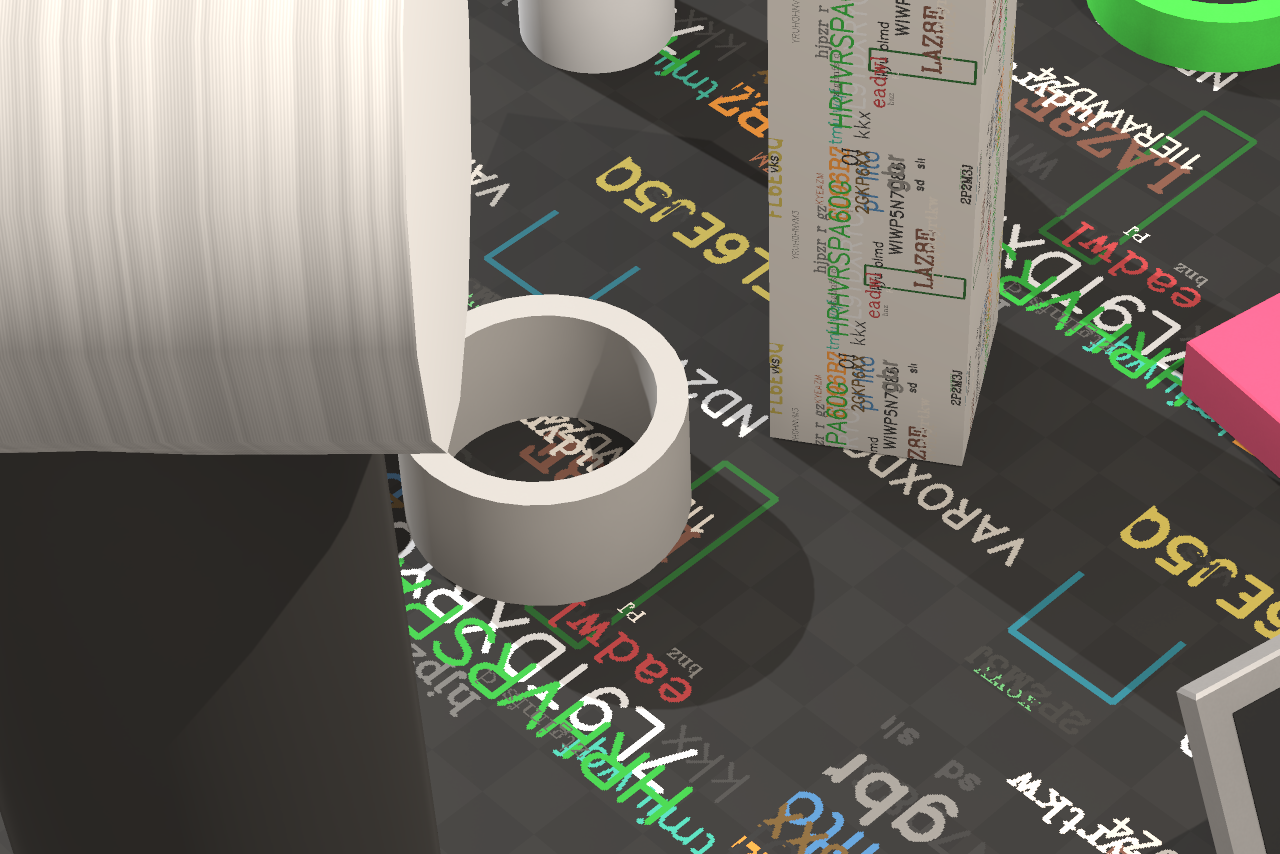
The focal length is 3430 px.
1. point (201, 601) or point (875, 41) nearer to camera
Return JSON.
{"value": "point (201, 601)"}
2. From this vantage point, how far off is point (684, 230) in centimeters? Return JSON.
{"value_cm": 123.8}
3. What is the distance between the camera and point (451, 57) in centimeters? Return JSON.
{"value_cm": 53.6}
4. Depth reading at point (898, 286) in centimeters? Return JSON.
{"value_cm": 109.9}
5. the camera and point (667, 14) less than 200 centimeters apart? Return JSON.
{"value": true}
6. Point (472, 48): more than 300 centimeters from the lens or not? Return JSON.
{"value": false}
